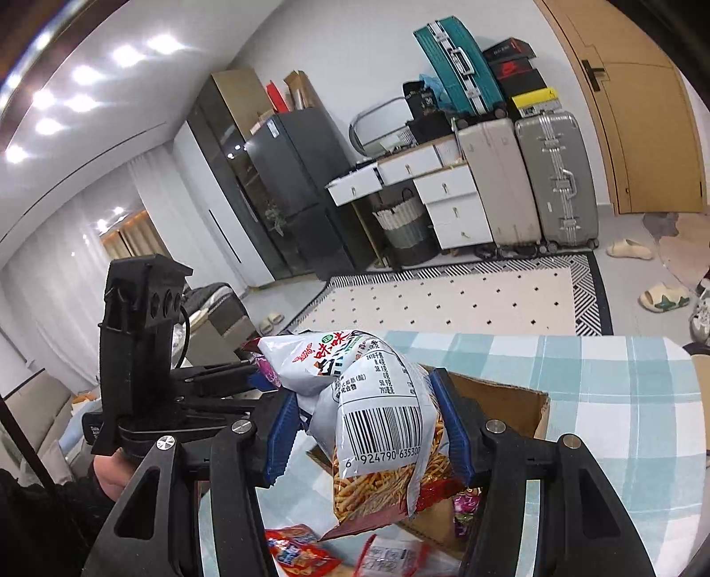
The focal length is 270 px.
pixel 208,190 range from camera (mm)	2672
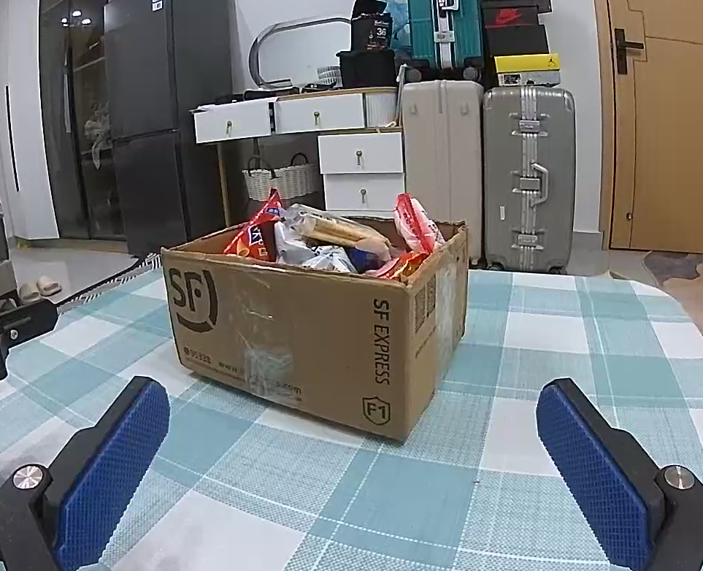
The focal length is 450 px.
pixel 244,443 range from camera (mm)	283
